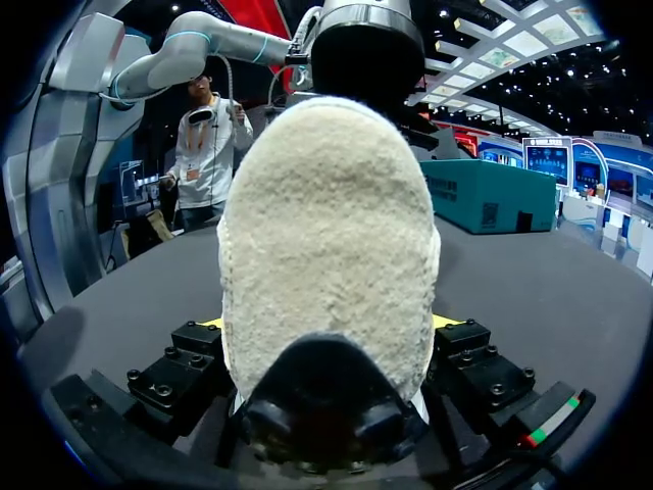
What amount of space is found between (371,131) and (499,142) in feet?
23.178

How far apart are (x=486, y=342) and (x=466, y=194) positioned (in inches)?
15.15

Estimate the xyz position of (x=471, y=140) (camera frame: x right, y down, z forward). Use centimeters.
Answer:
(397.4, -266.9, 474.1)

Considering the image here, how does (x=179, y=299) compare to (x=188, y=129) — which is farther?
(x=188, y=129)

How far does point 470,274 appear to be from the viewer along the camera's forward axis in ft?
0.691

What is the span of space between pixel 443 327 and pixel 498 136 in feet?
24.650

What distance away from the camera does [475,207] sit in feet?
1.102

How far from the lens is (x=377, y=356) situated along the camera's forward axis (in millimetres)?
52

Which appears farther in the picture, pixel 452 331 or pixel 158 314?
pixel 158 314

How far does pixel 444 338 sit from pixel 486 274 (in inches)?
7.67

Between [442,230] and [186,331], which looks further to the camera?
[442,230]

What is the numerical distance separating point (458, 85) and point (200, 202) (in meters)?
6.408

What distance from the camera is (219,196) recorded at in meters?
1.226

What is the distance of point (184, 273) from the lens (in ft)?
0.756

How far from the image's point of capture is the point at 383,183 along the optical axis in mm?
58

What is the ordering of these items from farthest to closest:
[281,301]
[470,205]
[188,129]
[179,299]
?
[188,129] → [470,205] → [179,299] → [281,301]

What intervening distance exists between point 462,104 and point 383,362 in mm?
7129

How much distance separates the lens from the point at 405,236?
5.8 centimetres

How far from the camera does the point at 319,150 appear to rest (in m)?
0.056

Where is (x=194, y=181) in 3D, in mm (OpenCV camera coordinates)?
(-845, -332, 1117)

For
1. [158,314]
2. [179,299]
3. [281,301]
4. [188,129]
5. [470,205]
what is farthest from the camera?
[188,129]

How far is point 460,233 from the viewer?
359 mm

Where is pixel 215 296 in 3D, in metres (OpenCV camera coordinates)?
(-0.115, 0.061, 0.188)
